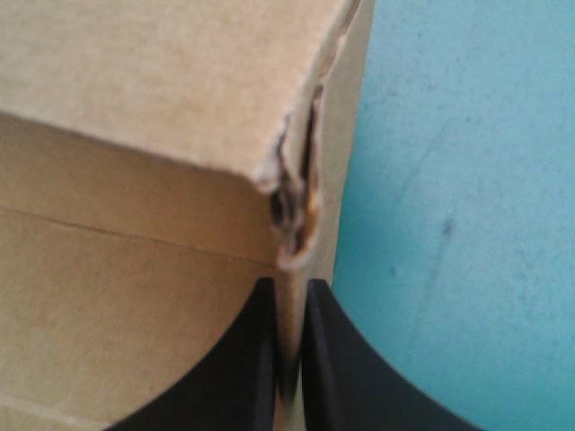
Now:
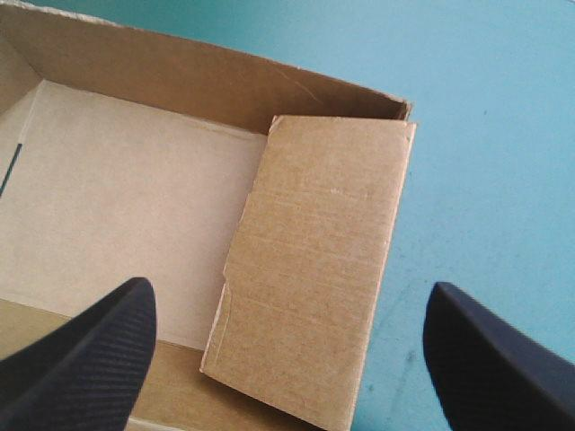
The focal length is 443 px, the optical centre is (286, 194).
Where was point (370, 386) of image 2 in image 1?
[391, 269]
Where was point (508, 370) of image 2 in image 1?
on the gripper
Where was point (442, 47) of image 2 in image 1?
out of view
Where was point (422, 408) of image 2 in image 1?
[468, 292]
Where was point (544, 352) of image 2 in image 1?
on the gripper
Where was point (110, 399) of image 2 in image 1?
on the gripper
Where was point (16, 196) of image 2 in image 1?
out of view
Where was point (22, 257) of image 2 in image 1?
out of view
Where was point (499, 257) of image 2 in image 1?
out of view
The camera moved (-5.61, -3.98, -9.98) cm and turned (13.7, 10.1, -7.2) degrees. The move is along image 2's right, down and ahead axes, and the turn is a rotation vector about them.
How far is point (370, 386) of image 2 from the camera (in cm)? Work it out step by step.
Same point in image 1: (391, 269)
Lens distortion: small
With the camera's turn undone = (391, 269) rotated by (-13.7, -10.1, 7.2) degrees = (298, 390)
Disparity in x = 298 - 370 = -72 px
Pixels from centre = 298 - 286 = 12 px
Depth = (focal length * move right - pixels from centre * move ahead) / disparity = (443 * (-5.61) - 12 * (-9.98)) / (-72) = (-2485.23 - (-119.76)) / (-72) = -2365.47 / (-72) = 32.9 cm
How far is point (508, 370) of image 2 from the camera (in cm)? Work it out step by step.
Same point in image 1: it moves with the camera, so can't triangulate
Depth by eye: about 8.2 cm
